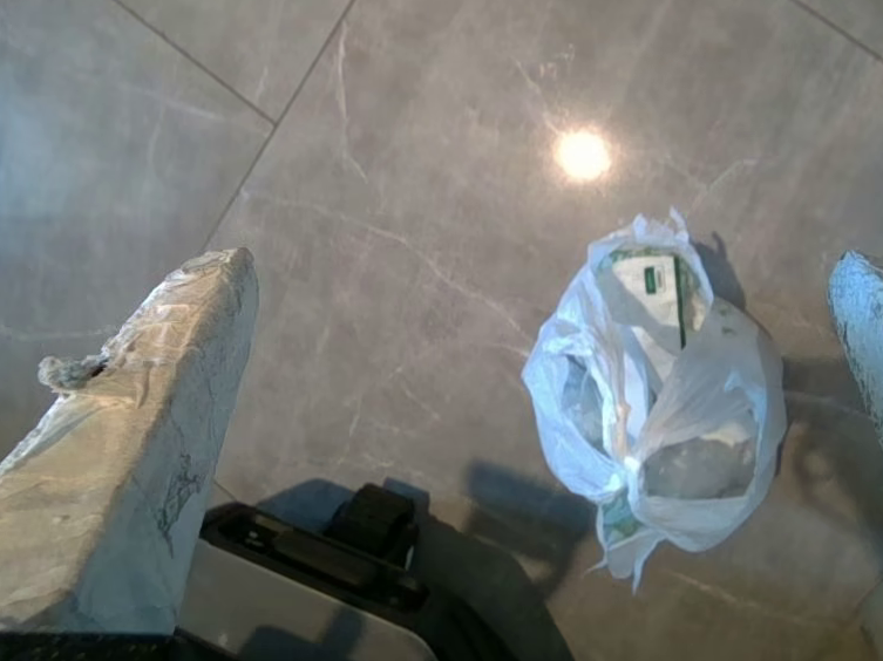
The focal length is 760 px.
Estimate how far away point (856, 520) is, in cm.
78.5
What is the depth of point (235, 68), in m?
0.902
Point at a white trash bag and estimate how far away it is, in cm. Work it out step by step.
Position in the image: (654, 366)
Edges: (581, 270), (730, 532)
Size in pixels = sqrt((730 - 581)**2 + (532 - 270)**2) = 301 px
Physical size ~ 21.5 cm
Depth = focal length * physical size / size in pixels = 760 * 21.5 / 301 = 54.3 cm
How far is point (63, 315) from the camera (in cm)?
100.4
